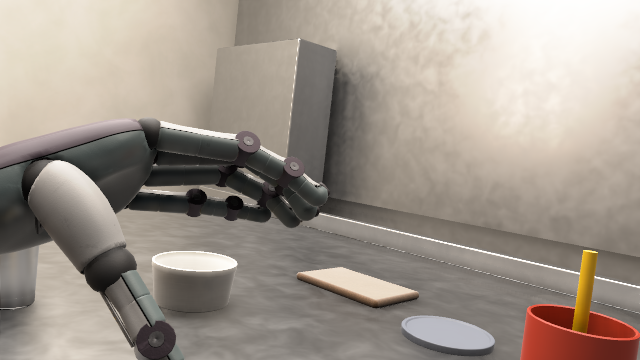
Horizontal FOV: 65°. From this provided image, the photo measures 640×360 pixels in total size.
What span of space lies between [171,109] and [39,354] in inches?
97.76

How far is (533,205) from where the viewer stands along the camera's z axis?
5.677 ft

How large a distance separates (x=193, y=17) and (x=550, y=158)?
82.23 inches

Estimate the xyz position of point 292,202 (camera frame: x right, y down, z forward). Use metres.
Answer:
(-0.017, 0.014, 0.315)

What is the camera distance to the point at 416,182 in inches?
81.44

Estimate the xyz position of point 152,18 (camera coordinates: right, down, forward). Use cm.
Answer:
(-90.2, -87.0, 269.1)

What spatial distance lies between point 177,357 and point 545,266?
3.116ft

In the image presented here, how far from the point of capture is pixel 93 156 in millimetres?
248

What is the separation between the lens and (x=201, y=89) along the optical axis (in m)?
2.950

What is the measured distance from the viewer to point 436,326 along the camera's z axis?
677mm

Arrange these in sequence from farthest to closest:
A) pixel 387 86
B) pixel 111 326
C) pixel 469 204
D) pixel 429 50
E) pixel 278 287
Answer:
pixel 387 86
pixel 429 50
pixel 469 204
pixel 278 287
pixel 111 326

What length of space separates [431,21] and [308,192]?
6.323 ft

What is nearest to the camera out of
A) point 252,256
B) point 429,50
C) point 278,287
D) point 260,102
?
point 278,287

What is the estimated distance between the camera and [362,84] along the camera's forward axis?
2.295 meters

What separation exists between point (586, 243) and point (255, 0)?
7.111 ft

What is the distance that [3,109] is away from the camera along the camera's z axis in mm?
2253

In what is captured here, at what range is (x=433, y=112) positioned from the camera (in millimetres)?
2026

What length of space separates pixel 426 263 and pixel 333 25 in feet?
5.300

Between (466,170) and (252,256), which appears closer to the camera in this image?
(252,256)

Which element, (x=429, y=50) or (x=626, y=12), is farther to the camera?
(x=429, y=50)

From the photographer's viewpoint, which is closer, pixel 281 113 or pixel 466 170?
pixel 466 170

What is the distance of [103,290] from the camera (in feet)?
0.737

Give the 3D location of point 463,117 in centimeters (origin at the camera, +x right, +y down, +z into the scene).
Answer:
(55.5, -24.2, 193.1)
